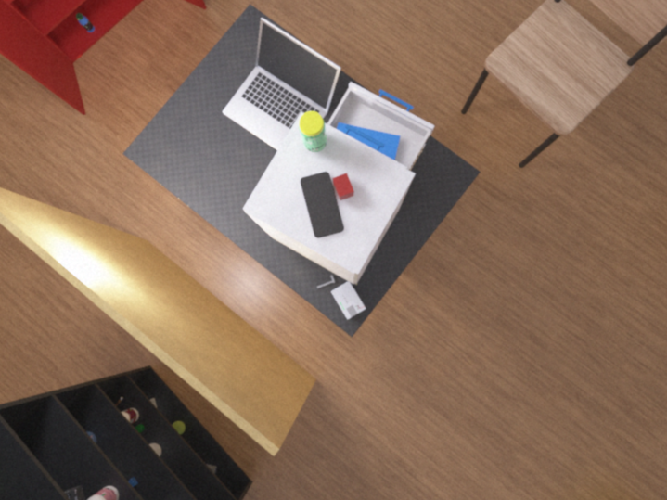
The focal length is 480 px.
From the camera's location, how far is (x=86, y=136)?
242.4 centimetres

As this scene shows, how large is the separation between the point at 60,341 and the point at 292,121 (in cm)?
157.2

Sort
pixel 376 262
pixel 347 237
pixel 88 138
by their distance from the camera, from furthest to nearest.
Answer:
pixel 88 138 → pixel 376 262 → pixel 347 237

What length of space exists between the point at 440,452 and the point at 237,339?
3.564 feet

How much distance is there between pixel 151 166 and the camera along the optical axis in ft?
5.591

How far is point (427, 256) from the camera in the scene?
2.283 m

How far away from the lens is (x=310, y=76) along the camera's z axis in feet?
5.318

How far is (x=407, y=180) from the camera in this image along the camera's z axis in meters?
1.223

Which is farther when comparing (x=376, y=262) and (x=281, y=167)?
(x=376, y=262)

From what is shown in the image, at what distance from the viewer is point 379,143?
128.5cm

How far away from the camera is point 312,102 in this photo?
169.8 cm

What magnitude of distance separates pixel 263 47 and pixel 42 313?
166.5 centimetres

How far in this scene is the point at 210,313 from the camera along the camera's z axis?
1.864m

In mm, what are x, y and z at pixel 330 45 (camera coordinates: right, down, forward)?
(-14, -1026, 2438)

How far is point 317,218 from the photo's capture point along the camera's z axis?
1211 millimetres

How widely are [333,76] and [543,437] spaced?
1784mm

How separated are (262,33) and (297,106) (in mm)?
254

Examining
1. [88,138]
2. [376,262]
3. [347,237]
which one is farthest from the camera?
[88,138]

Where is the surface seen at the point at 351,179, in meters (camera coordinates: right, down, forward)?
(0.045, -0.179, 1.229)

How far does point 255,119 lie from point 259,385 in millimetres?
903

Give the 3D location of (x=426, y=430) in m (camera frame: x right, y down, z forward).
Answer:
(0.419, 0.817, 2.180)

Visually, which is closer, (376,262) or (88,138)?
(376,262)
